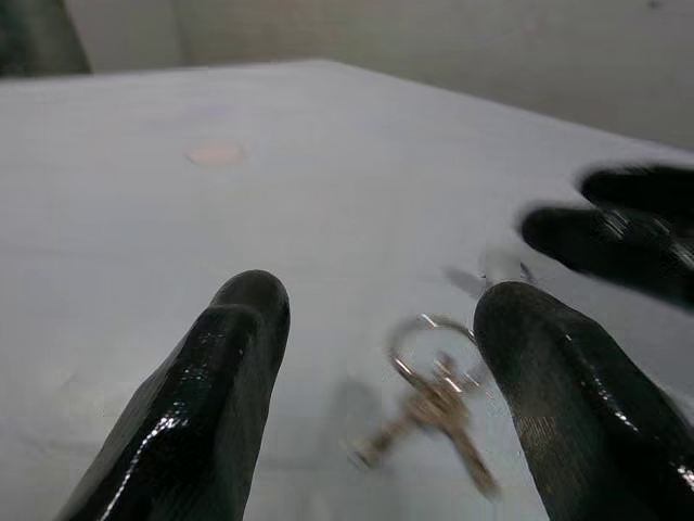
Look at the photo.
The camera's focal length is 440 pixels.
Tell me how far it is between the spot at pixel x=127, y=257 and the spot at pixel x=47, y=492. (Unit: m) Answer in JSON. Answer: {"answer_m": 0.137}
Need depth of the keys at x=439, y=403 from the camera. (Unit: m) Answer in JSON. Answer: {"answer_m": 0.173}
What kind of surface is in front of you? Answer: A plain, pale grey-white tabletop
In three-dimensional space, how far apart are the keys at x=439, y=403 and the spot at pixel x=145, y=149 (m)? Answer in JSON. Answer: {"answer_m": 0.348}
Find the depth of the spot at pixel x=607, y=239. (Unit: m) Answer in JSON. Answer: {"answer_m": 0.157}
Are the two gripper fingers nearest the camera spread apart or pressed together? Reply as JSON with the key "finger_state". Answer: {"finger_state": "spread apart"}
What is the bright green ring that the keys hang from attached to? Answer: The ring isn't bright green; it's a silvery metal ring, with the keys attached to it.
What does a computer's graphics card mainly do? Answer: Renders images for display
